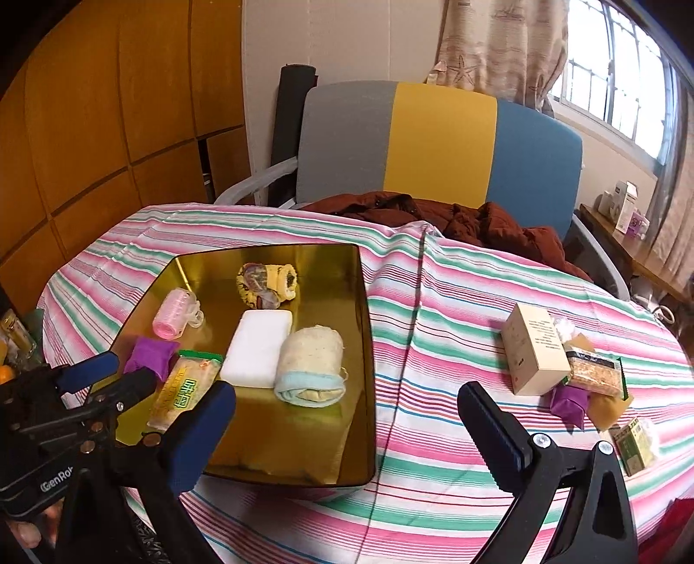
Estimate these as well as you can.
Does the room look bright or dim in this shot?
The room looks bright, with daylight coming in through the window.
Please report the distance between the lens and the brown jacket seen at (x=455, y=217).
30.0 in.
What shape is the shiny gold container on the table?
It is roughly rectangular with rounded corners.
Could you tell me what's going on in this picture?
Black gripper jaws reach over a table with a striped cloth, where a gold tray holds several small items and more items sit to the right, with a chair behind.
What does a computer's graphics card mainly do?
It processes and renders the images shown on the screen.
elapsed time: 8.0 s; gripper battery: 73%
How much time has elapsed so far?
8.0 s
